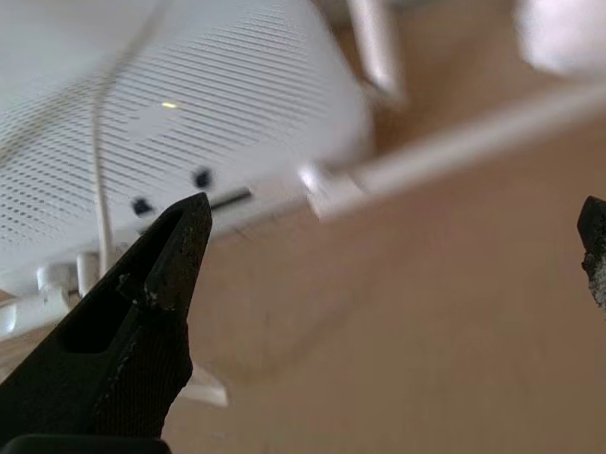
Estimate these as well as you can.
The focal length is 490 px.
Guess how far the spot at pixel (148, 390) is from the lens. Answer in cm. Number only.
8.4
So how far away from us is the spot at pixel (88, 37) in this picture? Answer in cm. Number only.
27.3
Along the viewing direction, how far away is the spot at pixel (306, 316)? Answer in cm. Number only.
24.4
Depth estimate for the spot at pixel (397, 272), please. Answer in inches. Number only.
9.4
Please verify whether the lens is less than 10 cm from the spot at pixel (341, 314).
Nope.
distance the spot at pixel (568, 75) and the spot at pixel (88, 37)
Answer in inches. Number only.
10.5
